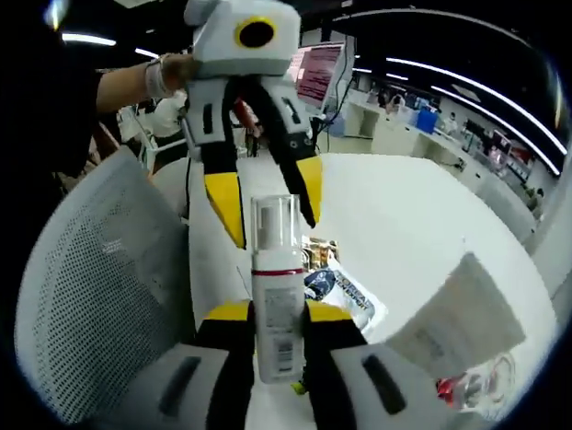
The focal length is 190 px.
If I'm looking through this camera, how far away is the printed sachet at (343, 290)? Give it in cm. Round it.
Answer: roughly 24cm
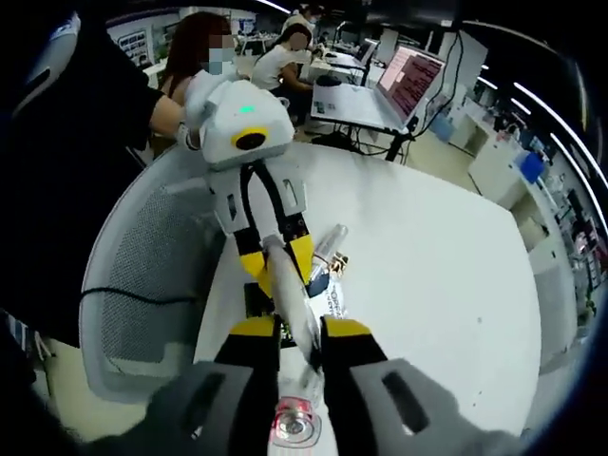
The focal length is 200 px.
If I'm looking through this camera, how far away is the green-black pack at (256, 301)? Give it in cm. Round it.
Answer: roughly 29cm
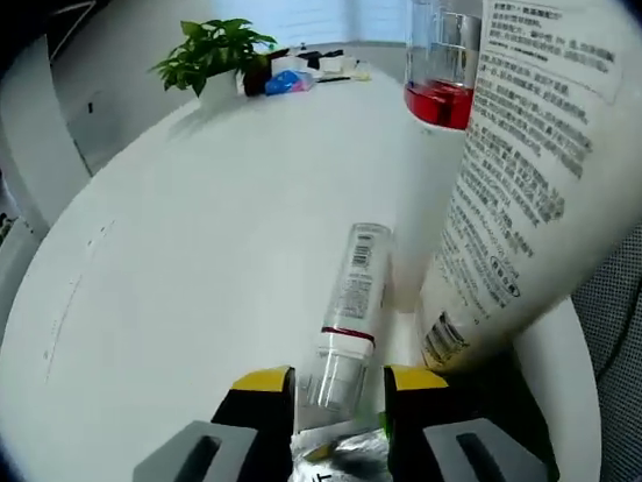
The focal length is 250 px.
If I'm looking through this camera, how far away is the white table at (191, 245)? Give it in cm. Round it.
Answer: roughly 22cm
